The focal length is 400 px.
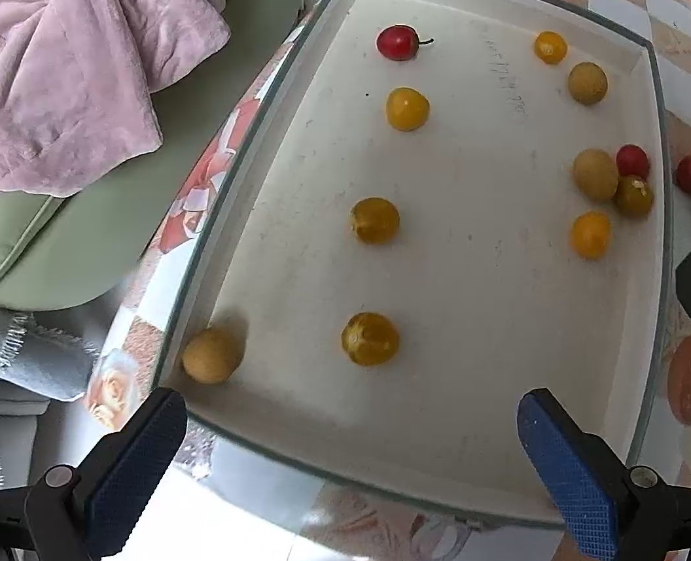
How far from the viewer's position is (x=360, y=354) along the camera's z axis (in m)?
0.164

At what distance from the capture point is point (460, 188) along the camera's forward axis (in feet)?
0.632

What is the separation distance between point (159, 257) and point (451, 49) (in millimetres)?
212

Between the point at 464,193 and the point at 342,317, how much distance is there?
0.282 ft

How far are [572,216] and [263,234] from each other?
0.525ft

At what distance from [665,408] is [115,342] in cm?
30.7

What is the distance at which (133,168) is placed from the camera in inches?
21.63

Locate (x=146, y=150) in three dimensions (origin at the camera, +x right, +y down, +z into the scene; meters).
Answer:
(-0.252, -0.163, 0.446)

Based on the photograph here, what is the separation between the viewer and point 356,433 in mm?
172

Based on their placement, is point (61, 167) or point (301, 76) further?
point (61, 167)

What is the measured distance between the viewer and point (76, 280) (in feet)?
1.832

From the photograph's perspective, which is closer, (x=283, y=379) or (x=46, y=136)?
(x=283, y=379)

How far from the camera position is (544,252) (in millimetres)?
183

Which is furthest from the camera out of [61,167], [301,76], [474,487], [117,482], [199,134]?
[199,134]

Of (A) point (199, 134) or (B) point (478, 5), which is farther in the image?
(A) point (199, 134)

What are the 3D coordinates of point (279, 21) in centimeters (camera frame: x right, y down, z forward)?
(-14.3, -54.7, 72.1)

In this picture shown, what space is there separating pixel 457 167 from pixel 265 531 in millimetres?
752

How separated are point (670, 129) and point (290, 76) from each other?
0.837 ft

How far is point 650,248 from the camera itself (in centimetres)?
16.4

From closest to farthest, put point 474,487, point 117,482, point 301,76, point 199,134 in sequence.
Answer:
point 117,482, point 474,487, point 301,76, point 199,134

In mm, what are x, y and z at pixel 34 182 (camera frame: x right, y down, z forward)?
(-357, -110, 352)

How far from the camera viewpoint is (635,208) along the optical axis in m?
0.170

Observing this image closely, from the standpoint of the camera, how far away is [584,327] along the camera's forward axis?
0.570ft
